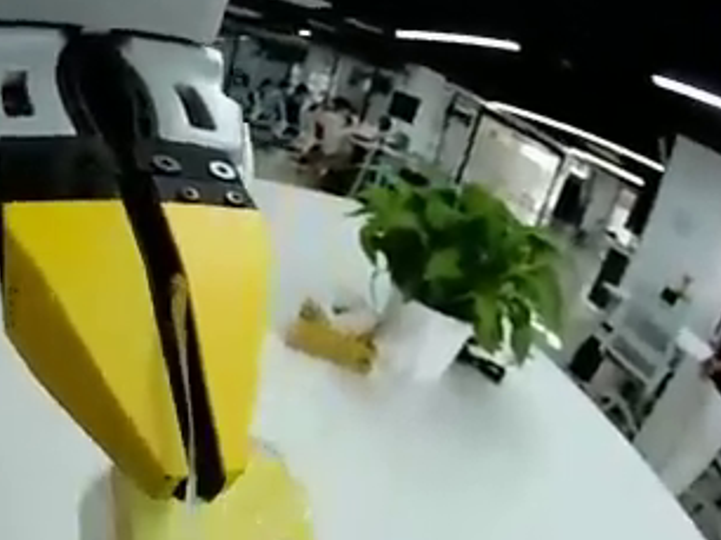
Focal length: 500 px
Q: What's nearer the camera in this picture, the point at (x=517, y=277) or the point at (x=342, y=206)?
a. the point at (x=342, y=206) b. the point at (x=517, y=277)
A: b
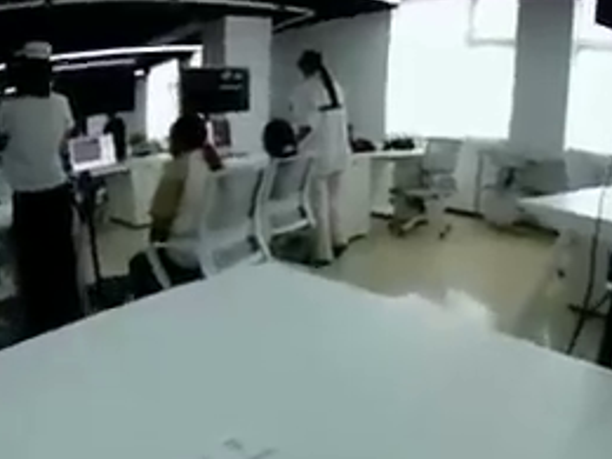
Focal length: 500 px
Q: What's nearer the camera in this picture, the point at (x=380, y=441) or the point at (x=107, y=111)?
a. the point at (x=107, y=111) b. the point at (x=380, y=441)
A: b
